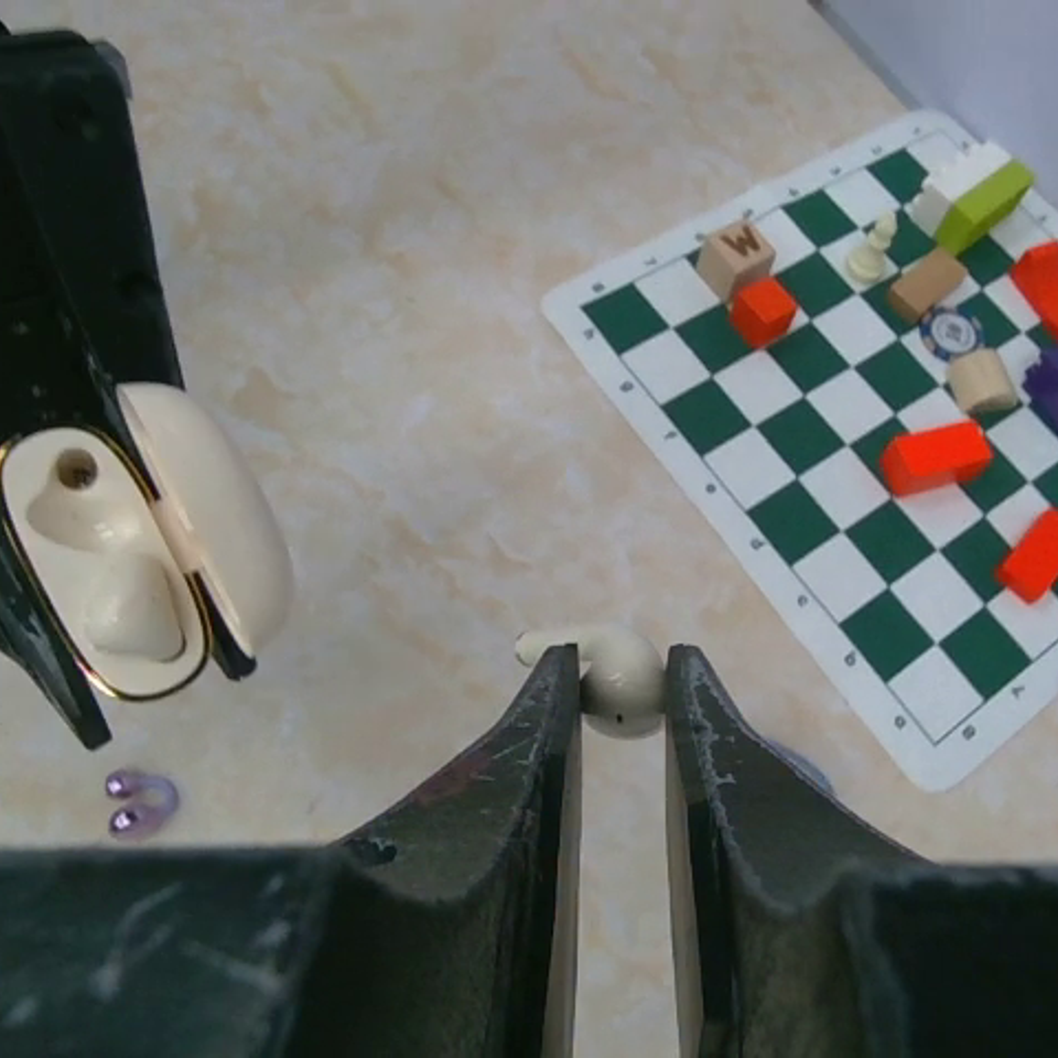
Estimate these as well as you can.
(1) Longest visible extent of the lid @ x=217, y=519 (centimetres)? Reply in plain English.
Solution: The span of the lid @ x=217, y=519 along its longest direction is 5.0 centimetres.
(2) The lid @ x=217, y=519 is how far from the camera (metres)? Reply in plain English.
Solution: In camera coordinates, the lid @ x=217, y=519 has a depth of 0.167 metres.
